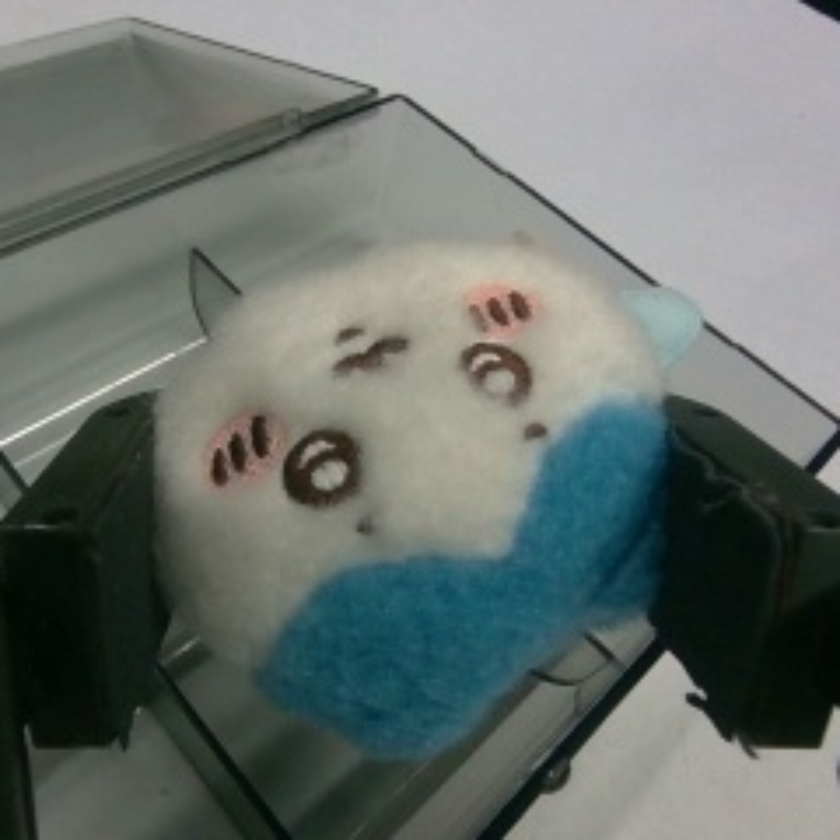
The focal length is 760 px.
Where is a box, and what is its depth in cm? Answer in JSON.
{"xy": [190, 152], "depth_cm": 15.9}
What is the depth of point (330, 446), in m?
0.070
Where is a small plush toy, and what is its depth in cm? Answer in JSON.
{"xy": [414, 446], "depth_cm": 6.7}
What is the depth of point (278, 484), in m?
0.073
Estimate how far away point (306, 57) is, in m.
0.274
